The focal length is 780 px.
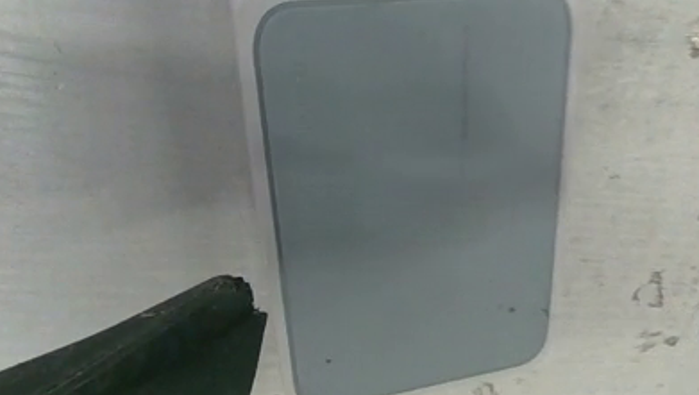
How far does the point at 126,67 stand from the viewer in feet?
0.553

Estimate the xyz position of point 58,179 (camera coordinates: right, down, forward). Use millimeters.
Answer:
(-59, -4, 177)

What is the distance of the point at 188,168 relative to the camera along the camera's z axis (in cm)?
18.1

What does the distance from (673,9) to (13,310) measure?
0.171 m

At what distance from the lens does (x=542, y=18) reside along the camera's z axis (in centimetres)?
15.0

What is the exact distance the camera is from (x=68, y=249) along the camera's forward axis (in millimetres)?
185

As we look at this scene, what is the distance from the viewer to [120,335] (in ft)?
0.393

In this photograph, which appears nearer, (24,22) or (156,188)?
(24,22)

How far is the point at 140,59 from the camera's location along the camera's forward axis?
0.169m

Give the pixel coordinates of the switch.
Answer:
[406, 188]

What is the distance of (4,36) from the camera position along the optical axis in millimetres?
162

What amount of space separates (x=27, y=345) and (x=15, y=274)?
0.064 feet

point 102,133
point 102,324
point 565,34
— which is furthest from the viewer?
point 102,324

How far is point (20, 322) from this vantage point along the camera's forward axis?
0.191 metres

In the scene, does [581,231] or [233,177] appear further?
[581,231]

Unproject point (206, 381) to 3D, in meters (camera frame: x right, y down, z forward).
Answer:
(-0.022, 0.030, 0.132)
